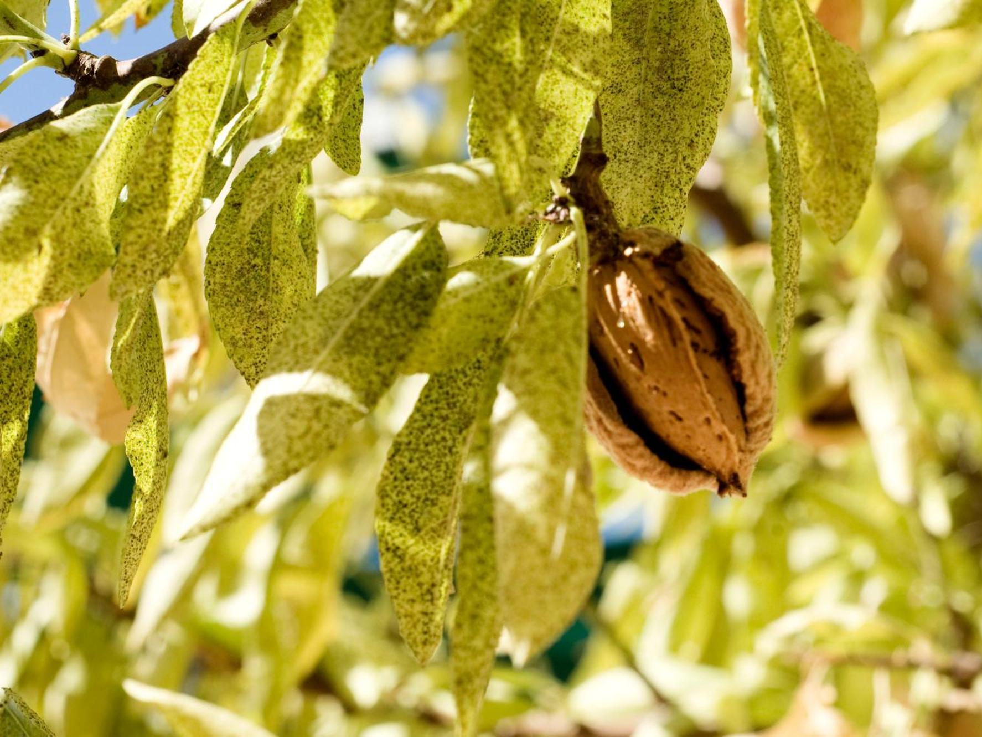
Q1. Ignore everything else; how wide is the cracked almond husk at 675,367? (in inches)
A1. around 1.2 inches

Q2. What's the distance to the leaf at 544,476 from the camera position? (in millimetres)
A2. around 234 millimetres

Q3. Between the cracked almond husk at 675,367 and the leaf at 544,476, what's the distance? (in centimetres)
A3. around 6.5 centimetres

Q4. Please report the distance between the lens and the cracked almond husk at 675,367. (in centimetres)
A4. around 29.4 centimetres

